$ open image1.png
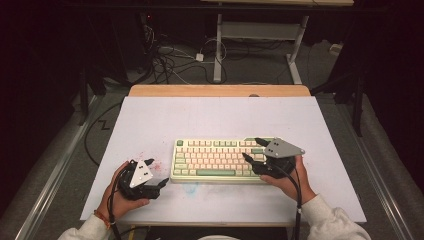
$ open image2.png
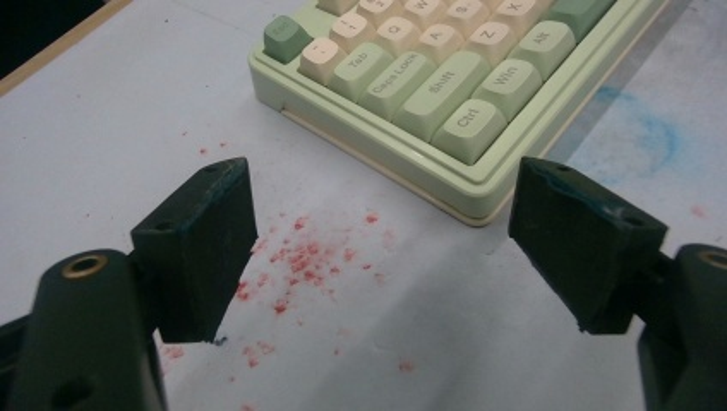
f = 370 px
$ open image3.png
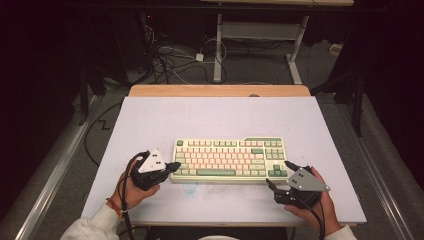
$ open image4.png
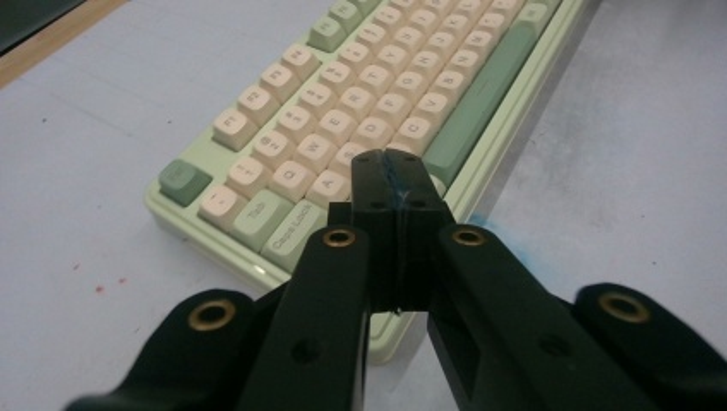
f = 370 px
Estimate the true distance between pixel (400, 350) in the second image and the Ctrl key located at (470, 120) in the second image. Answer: about 0.082 m
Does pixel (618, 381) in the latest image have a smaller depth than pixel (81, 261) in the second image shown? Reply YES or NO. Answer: YES
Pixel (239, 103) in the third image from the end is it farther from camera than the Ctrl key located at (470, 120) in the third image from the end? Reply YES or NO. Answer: YES
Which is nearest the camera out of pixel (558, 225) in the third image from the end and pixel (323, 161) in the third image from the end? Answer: pixel (558, 225) in the third image from the end
